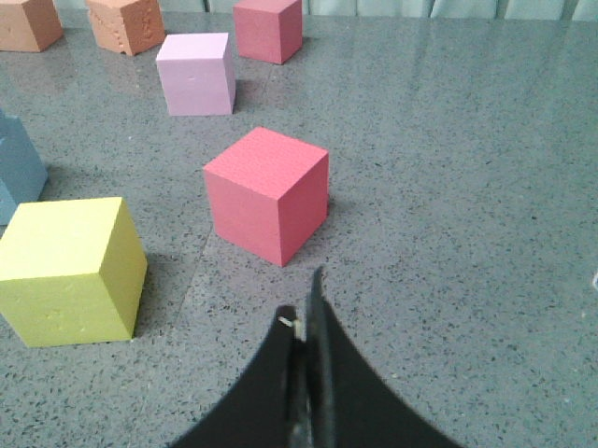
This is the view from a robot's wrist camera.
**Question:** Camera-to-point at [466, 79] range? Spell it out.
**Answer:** twenty inches

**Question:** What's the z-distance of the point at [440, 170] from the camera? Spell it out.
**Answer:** fifteen inches

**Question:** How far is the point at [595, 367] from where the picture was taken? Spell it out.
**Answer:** ten inches

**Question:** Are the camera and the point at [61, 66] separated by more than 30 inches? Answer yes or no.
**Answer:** no

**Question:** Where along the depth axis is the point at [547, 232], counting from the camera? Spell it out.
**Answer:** thirteen inches

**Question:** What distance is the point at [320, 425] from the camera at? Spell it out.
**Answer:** three inches

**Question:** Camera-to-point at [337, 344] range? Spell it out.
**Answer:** four inches

